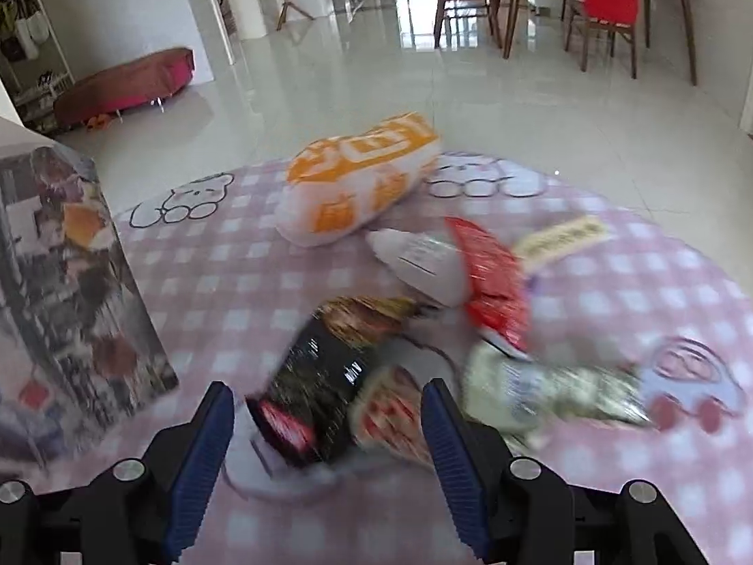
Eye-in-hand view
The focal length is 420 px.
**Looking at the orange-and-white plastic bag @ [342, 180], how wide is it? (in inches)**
1.7 inches, roughly.

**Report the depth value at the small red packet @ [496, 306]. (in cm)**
Depth: 15.5 centimeters.

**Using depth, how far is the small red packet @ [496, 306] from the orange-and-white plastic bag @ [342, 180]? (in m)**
That's roughly 0.084 meters.

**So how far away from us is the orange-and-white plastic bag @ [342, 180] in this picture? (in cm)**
It's 18.1 centimeters away.

